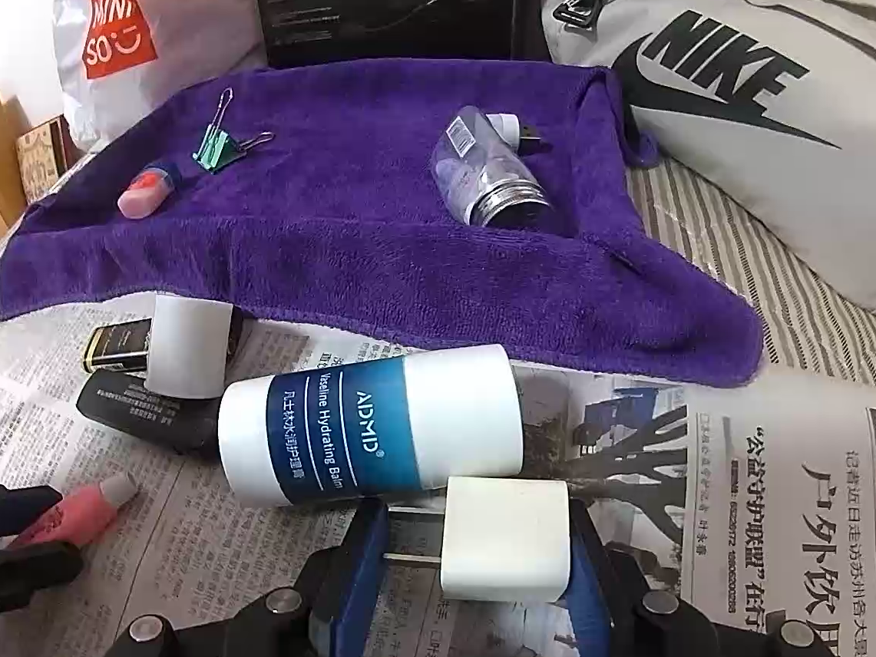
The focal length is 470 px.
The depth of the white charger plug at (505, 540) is 9.9 centimetres.
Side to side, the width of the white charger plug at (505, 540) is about 2.8 centimetres.
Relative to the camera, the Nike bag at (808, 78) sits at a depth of 14.0 centimetres.
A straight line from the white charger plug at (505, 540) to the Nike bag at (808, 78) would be 23.7 centimetres long.
